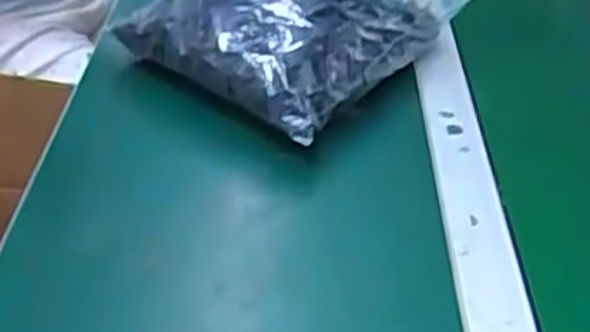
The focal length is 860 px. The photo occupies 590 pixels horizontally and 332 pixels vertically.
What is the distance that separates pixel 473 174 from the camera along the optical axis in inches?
26.30

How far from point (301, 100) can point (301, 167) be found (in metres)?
0.051

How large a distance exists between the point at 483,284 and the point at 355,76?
208 millimetres

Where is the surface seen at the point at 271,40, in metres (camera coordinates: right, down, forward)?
(-0.018, -0.096, 0.659)

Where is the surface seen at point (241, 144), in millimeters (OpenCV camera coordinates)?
(-42, -17, 672)

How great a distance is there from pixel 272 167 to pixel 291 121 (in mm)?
40

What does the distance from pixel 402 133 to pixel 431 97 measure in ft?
0.200

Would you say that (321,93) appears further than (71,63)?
No

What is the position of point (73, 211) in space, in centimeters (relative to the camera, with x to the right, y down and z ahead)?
(-14.6, 3.1, 56.2)

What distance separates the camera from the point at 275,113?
0.648m

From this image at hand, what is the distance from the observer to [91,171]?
605 millimetres

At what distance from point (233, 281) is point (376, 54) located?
0.265 m

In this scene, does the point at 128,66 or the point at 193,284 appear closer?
the point at 193,284

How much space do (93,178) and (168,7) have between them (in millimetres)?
196

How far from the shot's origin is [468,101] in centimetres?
74.2

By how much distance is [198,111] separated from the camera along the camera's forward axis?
0.691 metres

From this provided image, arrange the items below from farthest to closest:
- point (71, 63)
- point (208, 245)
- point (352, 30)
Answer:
point (71, 63)
point (352, 30)
point (208, 245)

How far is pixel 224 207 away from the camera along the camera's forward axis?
61.1 cm

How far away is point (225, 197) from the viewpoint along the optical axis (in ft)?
2.039

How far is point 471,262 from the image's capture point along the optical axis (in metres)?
0.584

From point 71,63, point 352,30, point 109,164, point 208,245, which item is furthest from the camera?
point 71,63

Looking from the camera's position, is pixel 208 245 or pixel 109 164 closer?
pixel 208 245

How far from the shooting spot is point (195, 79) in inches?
27.90
